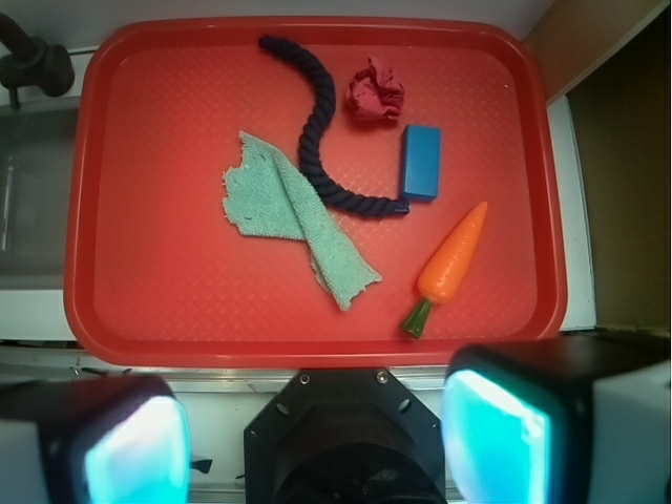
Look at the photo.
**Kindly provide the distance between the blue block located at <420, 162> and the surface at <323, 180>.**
8.7 cm

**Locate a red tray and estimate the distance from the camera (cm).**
<117, 158>, 31.1 cm

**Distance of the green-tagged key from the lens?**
This image doesn't seem to have a green-tagged key in it.

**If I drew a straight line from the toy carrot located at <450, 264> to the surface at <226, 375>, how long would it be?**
21.3 cm

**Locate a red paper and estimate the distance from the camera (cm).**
<375, 93>, 30.2 cm

